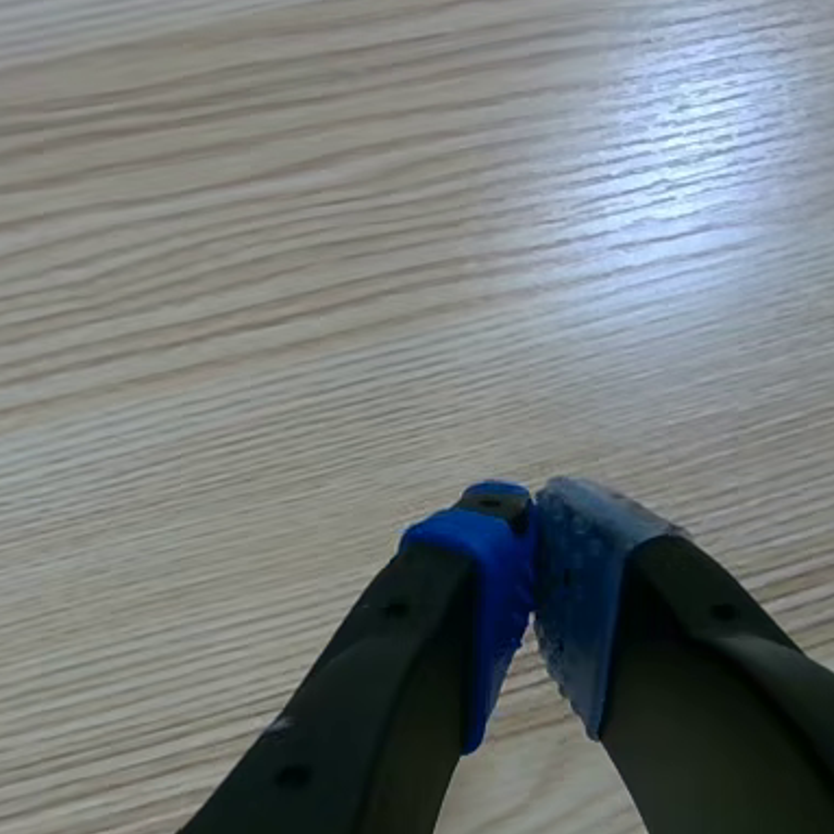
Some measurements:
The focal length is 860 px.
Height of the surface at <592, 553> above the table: 2.4 in
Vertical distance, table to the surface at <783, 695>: 3.6 in
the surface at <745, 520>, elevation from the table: 0.0 in
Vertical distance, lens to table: 6.6 in
